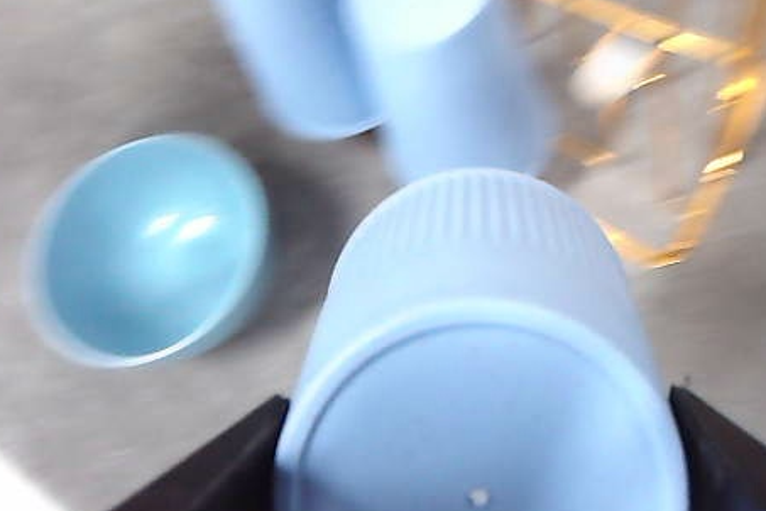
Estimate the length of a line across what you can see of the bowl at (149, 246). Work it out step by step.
Physical size: about 12.0 cm
Opposite edges: (31, 250), (268, 250)
Apparent size = 268 - 31 = 237 px
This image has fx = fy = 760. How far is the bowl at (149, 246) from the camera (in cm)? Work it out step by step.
Distance from the camera = focal length * physical size / apparent size = 760 * 12.0 / 237 = 38.5 cm
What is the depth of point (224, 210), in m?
0.418
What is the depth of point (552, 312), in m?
0.095
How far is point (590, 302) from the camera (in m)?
0.103
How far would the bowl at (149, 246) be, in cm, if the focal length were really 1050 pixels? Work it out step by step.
Distance from the camera = focal length * physical size / apparent size = 1050 * 12.0 / 237 = 53.2 cm
